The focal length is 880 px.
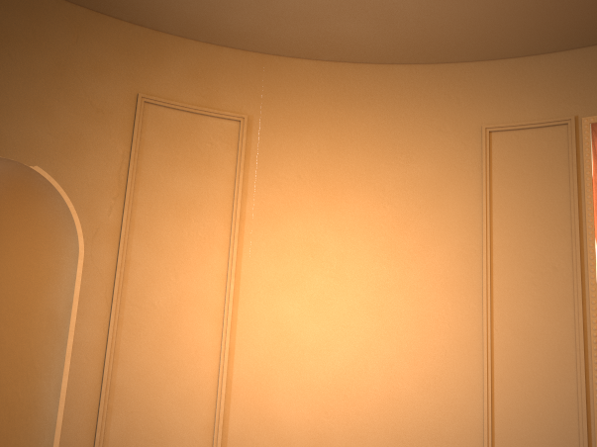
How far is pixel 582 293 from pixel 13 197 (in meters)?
3.39

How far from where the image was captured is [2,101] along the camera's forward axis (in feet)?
16.7

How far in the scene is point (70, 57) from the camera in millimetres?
5407

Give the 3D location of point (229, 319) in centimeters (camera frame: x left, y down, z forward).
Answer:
(41, 58, 521)

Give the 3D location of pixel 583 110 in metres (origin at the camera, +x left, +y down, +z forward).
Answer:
(-1.76, -0.70, 5.49)

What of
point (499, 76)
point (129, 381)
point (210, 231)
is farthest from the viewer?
point (499, 76)

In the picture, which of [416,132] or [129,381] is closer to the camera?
[129,381]

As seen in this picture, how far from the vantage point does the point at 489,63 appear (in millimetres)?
5832

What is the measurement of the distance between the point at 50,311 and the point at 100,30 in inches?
70.2

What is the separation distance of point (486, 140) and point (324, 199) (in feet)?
3.59

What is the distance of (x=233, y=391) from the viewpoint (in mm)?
5091

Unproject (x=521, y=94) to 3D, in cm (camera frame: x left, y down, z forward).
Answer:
(-142, -82, 568)

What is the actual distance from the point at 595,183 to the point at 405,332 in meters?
1.45

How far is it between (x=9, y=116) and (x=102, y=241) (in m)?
0.88

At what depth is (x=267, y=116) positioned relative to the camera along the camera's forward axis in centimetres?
576

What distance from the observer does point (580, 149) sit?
5.40 metres

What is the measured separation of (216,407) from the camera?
5.03 metres

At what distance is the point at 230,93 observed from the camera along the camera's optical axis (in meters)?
5.77

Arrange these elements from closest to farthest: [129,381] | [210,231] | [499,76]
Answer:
[129,381] → [210,231] → [499,76]

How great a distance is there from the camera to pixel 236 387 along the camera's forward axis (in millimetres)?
5100

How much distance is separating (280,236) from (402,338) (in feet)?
3.23

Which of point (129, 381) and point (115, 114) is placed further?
point (115, 114)

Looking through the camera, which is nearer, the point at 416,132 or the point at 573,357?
the point at 573,357
